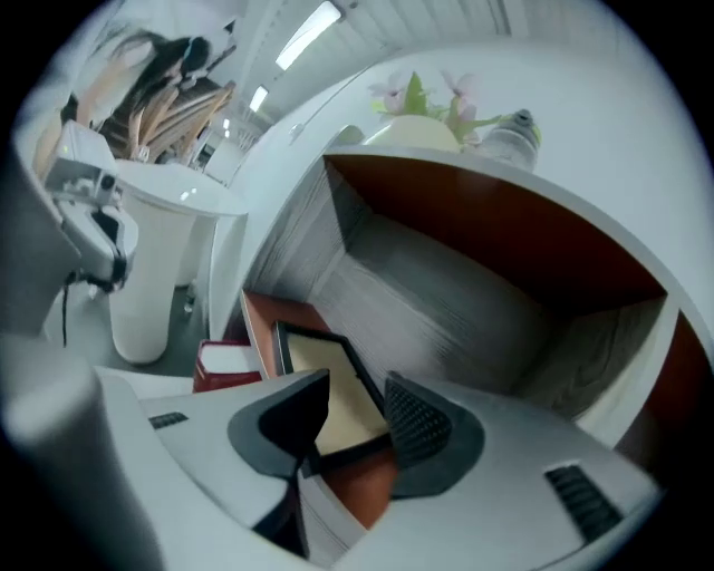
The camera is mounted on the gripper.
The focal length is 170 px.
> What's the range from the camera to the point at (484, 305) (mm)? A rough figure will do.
151
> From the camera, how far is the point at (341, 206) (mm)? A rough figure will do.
231
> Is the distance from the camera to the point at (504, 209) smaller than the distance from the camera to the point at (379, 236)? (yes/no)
yes
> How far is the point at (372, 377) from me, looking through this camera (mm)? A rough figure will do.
204
